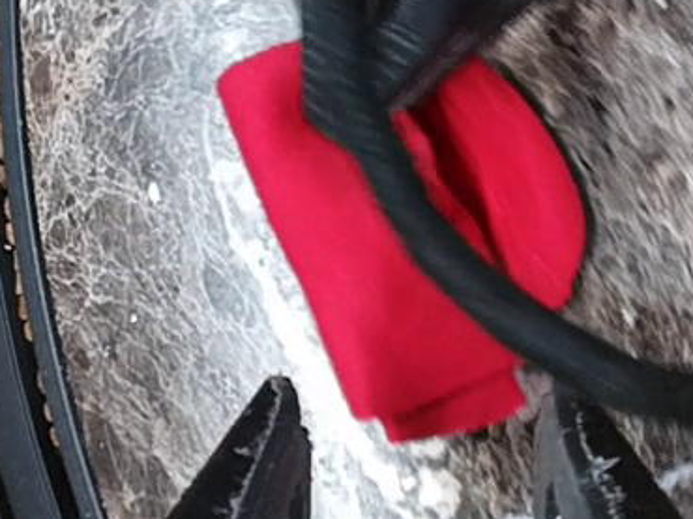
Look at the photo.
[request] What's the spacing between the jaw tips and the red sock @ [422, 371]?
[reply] Approx. 4.0 centimeters.
